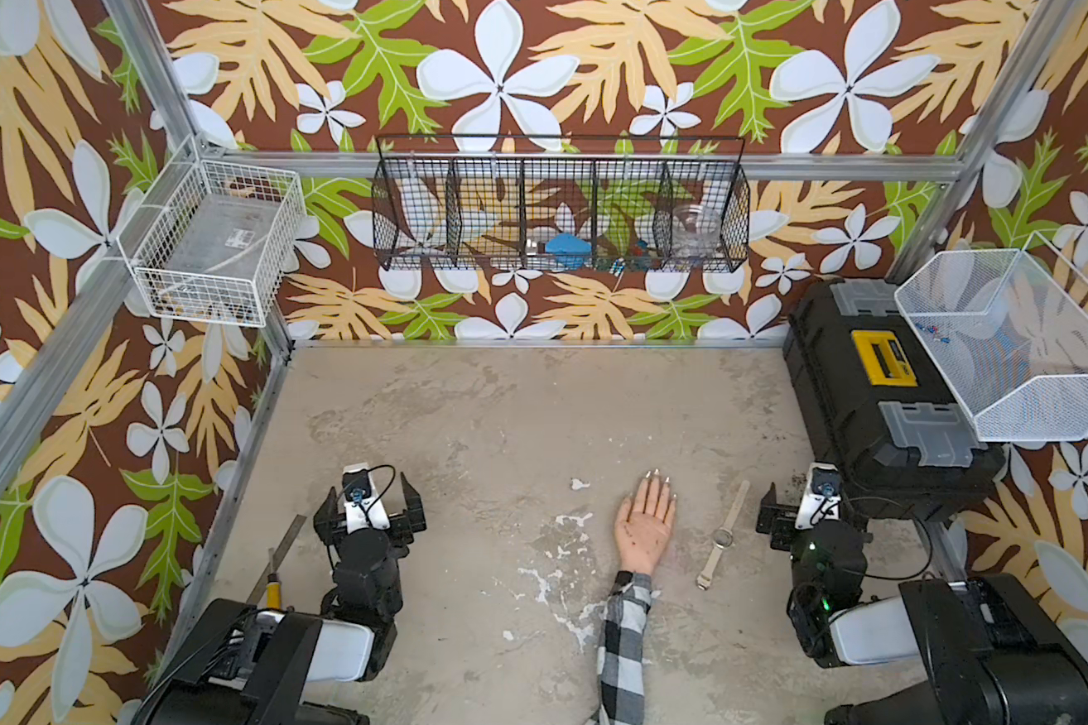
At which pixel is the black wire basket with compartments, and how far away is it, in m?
(501, 203), 1.001 m
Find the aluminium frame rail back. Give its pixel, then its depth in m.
(355, 156), 0.949 m
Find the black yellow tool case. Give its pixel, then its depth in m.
(890, 437), 0.869 m
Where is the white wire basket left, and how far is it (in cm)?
(211, 243), 86.6 cm
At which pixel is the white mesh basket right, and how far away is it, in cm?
(1028, 349), 83.5 cm
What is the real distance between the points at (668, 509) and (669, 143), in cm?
57.4
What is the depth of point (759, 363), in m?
1.200
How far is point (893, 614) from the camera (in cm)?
58.1
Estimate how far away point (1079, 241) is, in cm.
75.7
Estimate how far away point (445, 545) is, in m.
0.981
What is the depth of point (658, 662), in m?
0.846
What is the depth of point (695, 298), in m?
1.194
